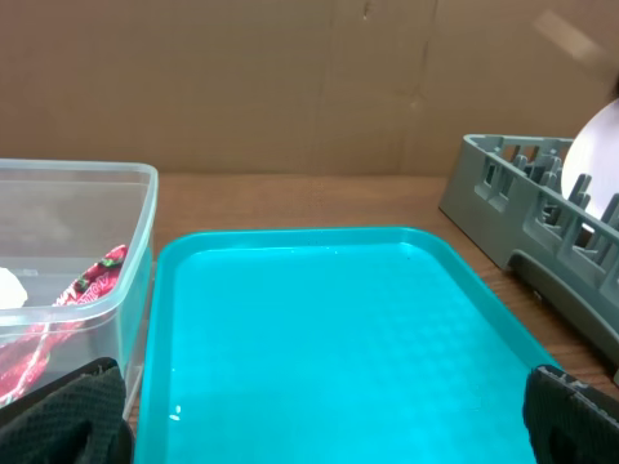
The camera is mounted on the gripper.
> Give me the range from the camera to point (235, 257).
That's 0.424 m.
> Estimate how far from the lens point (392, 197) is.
0.593 m, roughly.
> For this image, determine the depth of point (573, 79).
0.637 m or so.
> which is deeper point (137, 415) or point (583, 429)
Point (137, 415) lies farther out.
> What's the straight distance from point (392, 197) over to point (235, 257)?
Estimated: 0.267 m.
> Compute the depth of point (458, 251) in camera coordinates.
Close to 0.485 m.
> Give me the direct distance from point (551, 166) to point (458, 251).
It comes to 0.228 m.
